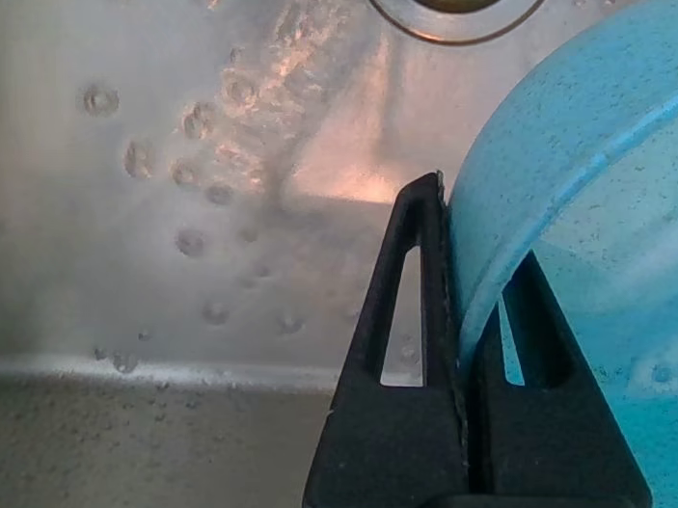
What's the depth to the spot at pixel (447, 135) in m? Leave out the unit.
0.347

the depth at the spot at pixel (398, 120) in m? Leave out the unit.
0.342

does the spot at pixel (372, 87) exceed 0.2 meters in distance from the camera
yes

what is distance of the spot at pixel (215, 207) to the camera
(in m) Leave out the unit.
0.348

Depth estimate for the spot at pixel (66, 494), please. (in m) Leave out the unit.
0.298

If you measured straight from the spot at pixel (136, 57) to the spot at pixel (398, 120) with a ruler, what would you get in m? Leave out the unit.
0.139

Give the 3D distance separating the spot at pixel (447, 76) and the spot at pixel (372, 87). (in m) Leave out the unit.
0.042

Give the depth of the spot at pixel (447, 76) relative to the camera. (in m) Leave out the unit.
0.338

